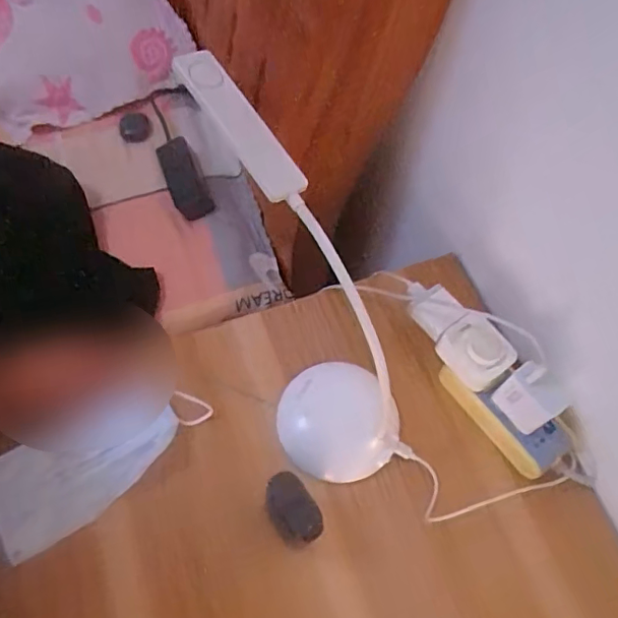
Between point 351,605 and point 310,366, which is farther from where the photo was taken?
point 310,366

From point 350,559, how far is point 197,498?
0.148 meters

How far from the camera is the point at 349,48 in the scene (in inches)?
22.78

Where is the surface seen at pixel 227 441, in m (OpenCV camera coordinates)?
(-0.078, 0.127, 0.539)

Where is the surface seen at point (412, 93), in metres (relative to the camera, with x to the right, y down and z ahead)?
(0.114, -0.239, 0.625)

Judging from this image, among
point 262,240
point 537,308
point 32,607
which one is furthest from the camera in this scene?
point 262,240

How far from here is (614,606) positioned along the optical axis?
0.494 metres

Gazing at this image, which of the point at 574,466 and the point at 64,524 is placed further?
the point at 574,466

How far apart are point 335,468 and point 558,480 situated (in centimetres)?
20.7

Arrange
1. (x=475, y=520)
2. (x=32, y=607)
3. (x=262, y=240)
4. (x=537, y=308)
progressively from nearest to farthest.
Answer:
(x=32, y=607), (x=475, y=520), (x=537, y=308), (x=262, y=240)

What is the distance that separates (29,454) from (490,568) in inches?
16.71

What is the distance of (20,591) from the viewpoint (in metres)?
0.460

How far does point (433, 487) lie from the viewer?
1.722 ft

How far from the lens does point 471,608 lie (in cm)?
49.5

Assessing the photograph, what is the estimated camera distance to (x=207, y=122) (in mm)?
979

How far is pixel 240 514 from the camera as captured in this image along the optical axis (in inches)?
20.29

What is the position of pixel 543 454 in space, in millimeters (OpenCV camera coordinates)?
(218, 136, 526)

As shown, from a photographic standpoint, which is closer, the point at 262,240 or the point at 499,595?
the point at 499,595

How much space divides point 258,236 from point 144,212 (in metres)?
0.187

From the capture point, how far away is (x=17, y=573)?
0.465 m

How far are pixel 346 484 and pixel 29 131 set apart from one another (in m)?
0.784

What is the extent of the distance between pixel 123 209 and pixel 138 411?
480mm

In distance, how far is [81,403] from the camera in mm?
520
